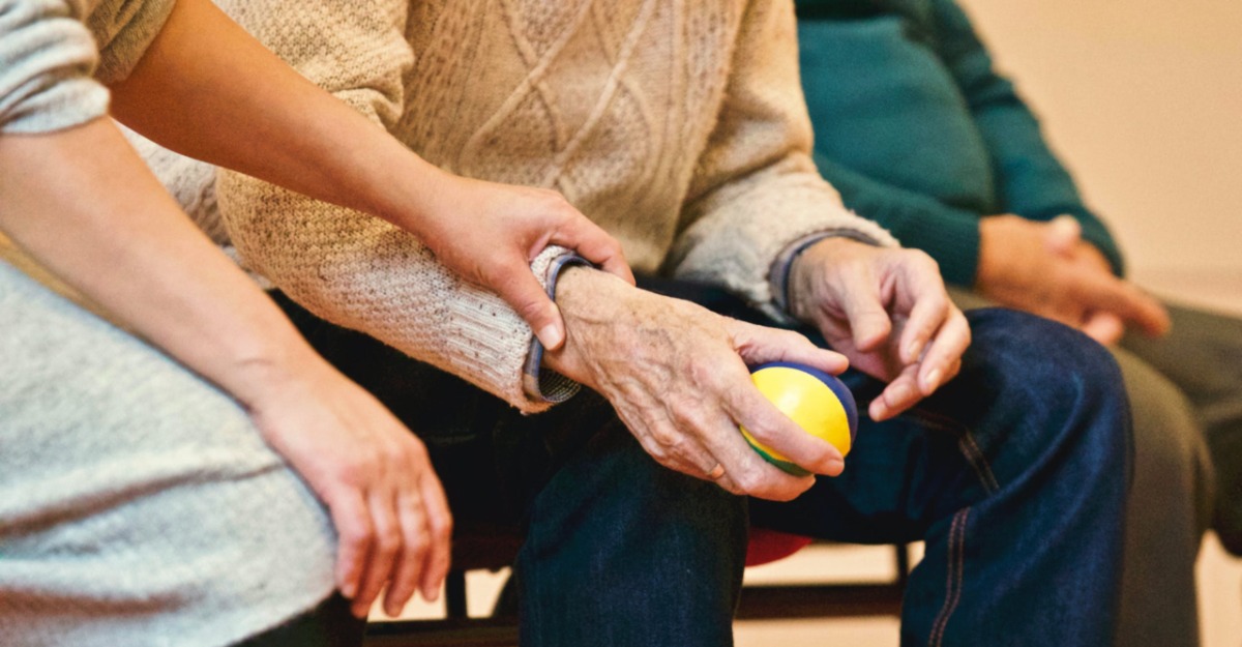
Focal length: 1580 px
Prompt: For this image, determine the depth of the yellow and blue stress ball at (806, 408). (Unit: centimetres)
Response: Approx. 82.0cm

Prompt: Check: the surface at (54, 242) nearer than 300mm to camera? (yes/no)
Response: No

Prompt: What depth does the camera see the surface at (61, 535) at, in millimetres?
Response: Approx. 693mm

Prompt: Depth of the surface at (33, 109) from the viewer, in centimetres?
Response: Approx. 70.9cm

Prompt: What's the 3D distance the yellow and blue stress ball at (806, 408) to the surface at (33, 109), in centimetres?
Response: Approx. 40.1cm

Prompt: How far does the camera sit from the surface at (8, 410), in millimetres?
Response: Approx. 691mm

